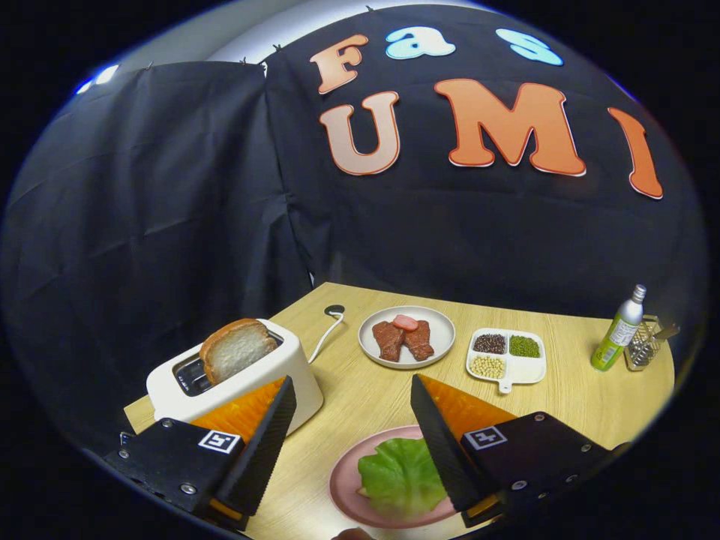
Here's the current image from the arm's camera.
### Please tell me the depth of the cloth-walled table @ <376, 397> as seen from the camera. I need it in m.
Approx. 0.351 m

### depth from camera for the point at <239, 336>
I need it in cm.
Approx. 22.3 cm

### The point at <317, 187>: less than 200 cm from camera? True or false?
True

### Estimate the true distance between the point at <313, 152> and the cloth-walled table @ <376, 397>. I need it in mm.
Approx. 979 mm

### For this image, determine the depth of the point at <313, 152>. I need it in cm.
Approx. 88.8 cm

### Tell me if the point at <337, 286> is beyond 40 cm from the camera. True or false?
True

